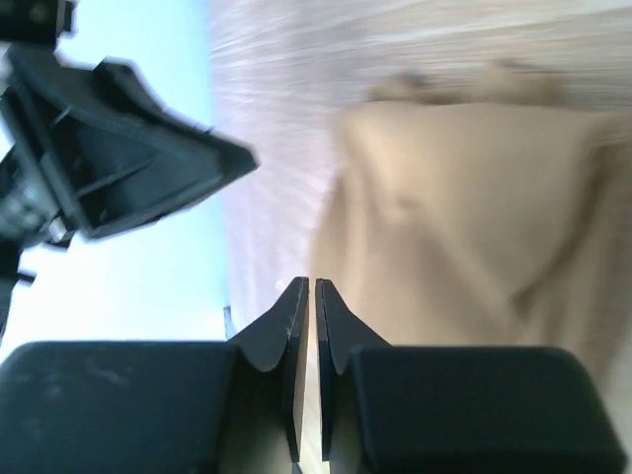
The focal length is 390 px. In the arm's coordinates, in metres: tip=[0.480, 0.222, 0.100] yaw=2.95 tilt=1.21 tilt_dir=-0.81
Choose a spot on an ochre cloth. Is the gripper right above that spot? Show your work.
Ochre cloth: at (470, 227)
Going straight down, the gripper lands at: (431, 261)
Gap right in the image ≈ 0.015 m
Gap up in the image ≈ 0.019 m
Image right, in the arm's axes = (cos(yaw), sin(yaw)) = (cos(2.95), sin(2.95)) = (-0.982, 0.190)
Image up, in the arm's axes = (-sin(yaw), cos(yaw)) = (-0.190, -0.982)
Move = gap right * image right + gap up * image up = 0.015 * (-0.982, 0.190) + 0.019 * (-0.190, -0.982) = (-0.018, -0.016) m
Goal = tip + move = (0.480, 0.222) + (-0.018, -0.016) = (0.462, 0.206) m
Distance to move = sqrt((-0.018)^2 + (-0.016)^2) = 0.024 m
Lined up (within 0.02 m)? 0.024 >= 0.02, so no
